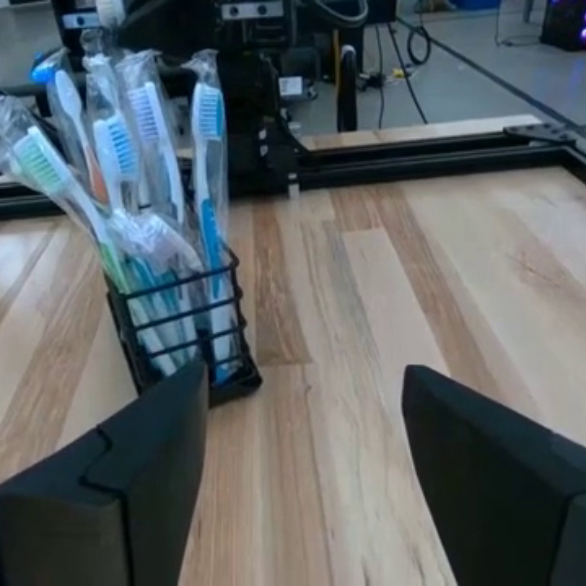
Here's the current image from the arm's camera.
> Looking at the image, does the toothbrush located at <207, 111> sit to the right of the end effector?
(1) No (2) Yes
1
> How far in front of the tool tip does the toothbrush located at <207, 111> sit along the approach axis, ignoring sideways offset?
(1) 217 mm (2) 460 mm
1
> How big a vertical shift, in the gripper frame, aims the gripper at the toothbrush located at <207, 111>?
(1) down 48 mm (2) up 48 mm
2
